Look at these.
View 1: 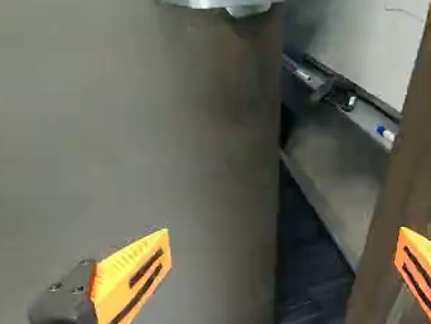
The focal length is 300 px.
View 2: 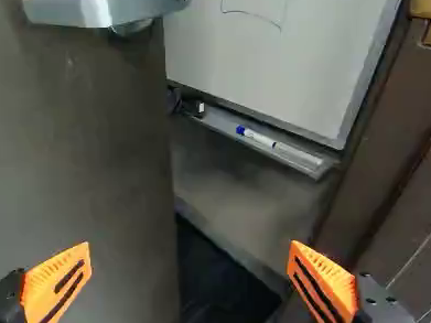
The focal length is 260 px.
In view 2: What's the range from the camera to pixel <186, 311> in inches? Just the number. 38.0
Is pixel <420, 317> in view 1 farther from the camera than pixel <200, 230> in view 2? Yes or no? no
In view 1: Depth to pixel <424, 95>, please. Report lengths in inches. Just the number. 9.3
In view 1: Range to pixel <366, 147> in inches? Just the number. 40.0
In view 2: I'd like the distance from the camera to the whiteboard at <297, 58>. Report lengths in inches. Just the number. 24.0
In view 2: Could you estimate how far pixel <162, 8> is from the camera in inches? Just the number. 8.8
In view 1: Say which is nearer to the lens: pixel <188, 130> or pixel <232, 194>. pixel <188, 130>
